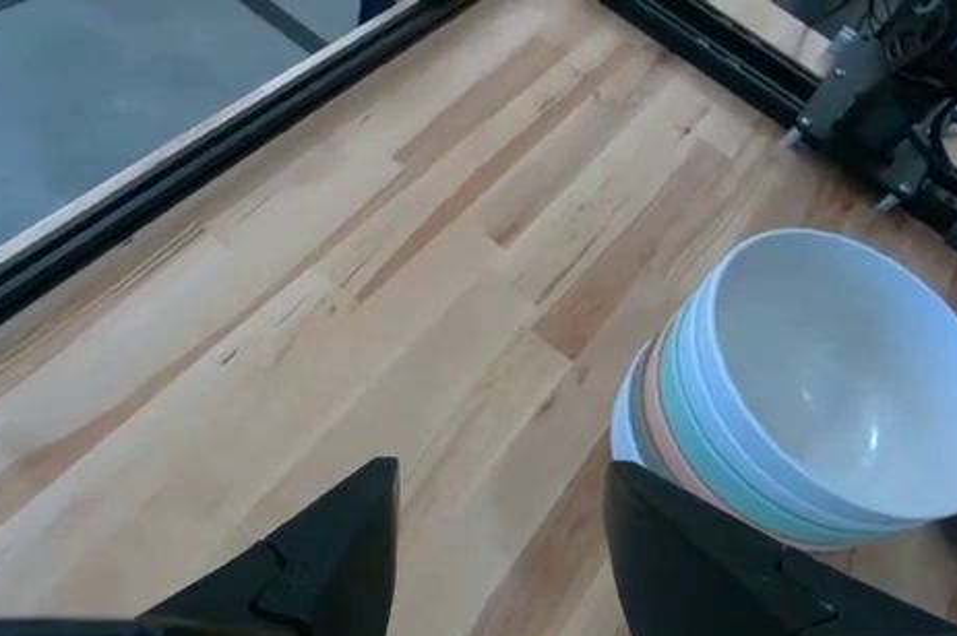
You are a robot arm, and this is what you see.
Measured left/right from the fingertips, the white top bowl at (844, 383) sits 7.7 inches to the right.
The remaining forward travel before the fingers are even with the white top bowl at (844, 383) is 9.2 inches.
